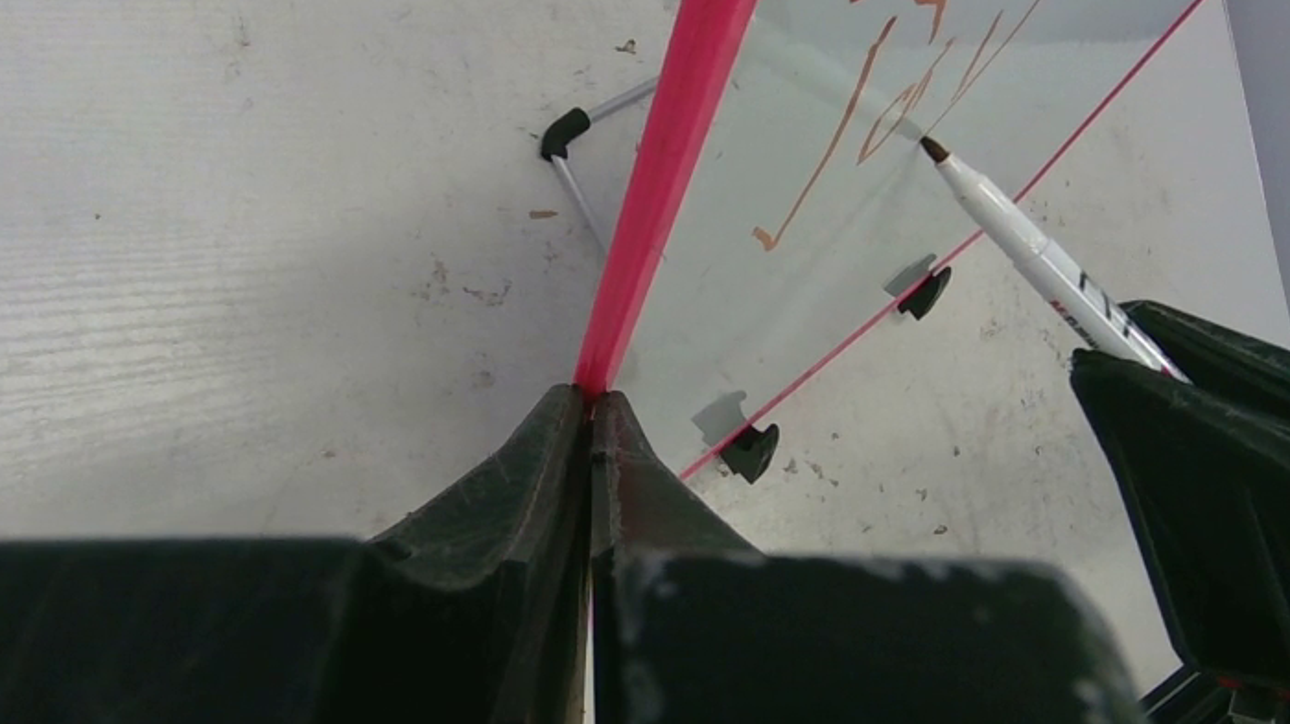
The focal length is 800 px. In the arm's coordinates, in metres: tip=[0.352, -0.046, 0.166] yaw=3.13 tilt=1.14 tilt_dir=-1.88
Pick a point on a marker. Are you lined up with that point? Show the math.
Marker: pixel (1080, 303)
Where the gripper would land if it went straight down: (373, 424)
Offset right in the image: about 0.105 m
Offset up in the image: about 0.024 m
Image right, in the arm's axes = (cos(yaw), sin(yaw)) = (cos(3.13), sin(3.13)) = (-1.000, 0.012)
Image up, in the arm's axes = (-sin(yaw), cos(yaw)) = (-0.012, -1.000)
Move = offset right * image right + offset up * image up = 0.105 * (-1.000, 0.012) + 0.024 * (-0.012, -1.000) = (-0.105, -0.023) m
Goal = tip + move = (0.352, -0.046) + (-0.105, -0.023) = (0.247, -0.069) m
Distance to move = sqrt((-0.105)^2 + (-0.023)^2) = 0.107 m
Lined up (within 0.02 m)? 0.107 >= 0.02, so no
